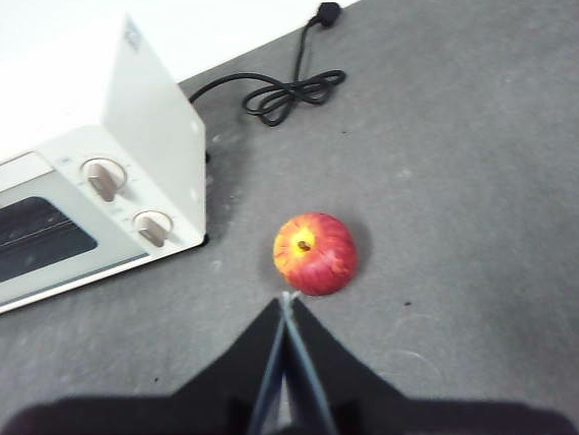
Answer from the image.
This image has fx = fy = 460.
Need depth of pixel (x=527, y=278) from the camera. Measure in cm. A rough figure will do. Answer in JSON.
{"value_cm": 37}
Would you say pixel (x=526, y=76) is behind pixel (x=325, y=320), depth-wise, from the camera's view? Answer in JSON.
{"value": true}
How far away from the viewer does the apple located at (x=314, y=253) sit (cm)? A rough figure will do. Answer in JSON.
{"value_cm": 39}
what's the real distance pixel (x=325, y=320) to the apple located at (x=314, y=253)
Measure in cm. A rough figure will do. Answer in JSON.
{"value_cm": 7}
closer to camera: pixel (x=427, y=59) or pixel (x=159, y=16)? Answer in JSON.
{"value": "pixel (x=427, y=59)"}
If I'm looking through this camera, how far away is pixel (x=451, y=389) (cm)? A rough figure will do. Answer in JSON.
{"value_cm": 34}
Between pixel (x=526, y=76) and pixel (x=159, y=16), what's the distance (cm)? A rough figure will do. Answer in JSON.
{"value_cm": 51}
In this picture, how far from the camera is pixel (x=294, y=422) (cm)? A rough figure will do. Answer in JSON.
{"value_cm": 11}
